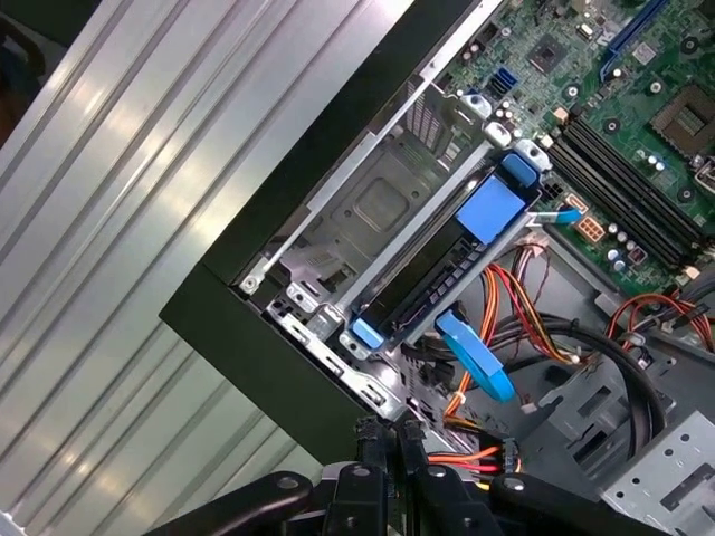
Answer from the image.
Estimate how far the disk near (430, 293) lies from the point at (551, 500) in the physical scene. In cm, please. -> I get 12.8cm.
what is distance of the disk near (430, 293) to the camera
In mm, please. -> Depth: 222mm.
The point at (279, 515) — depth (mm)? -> Maybe 99mm.
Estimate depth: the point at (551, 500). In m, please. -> 0.102m from the camera.
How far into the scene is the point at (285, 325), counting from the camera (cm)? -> It's 21.3cm away.
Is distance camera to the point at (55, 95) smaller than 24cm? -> No
